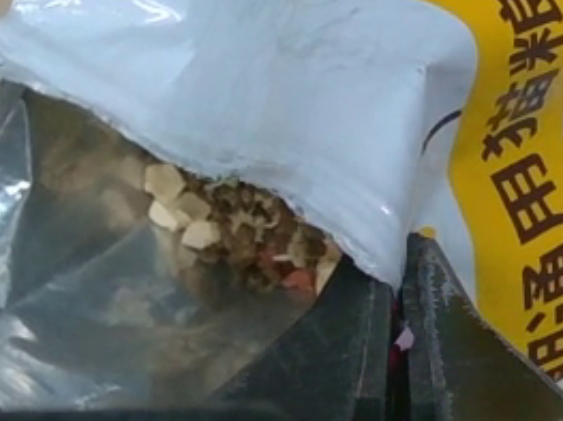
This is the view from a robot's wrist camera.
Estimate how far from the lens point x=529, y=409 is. Its depth is about 8.1 cm.
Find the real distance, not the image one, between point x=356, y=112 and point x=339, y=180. Straight line: 1.3 cm.
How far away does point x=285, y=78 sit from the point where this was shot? 15.7 cm from the camera.
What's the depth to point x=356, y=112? Roughly 14.7 cm from the viewpoint.
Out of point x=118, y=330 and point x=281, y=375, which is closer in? That's point x=281, y=375.
